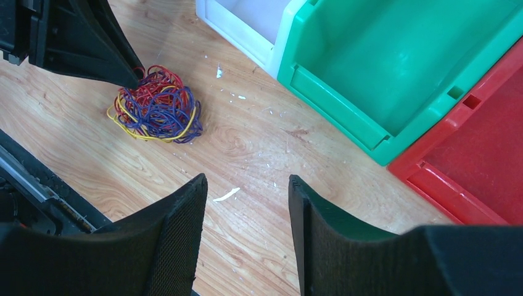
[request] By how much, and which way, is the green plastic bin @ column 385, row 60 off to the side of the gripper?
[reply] 122 millimeters to the right
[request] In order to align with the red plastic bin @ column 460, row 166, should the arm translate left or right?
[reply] right
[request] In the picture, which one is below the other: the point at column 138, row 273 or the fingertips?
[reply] the point at column 138, row 273
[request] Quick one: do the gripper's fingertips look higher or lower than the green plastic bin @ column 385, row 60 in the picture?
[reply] lower
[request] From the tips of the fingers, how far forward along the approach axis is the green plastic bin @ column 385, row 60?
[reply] 137 millimeters
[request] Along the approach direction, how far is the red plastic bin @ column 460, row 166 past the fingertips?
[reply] 46 millimeters
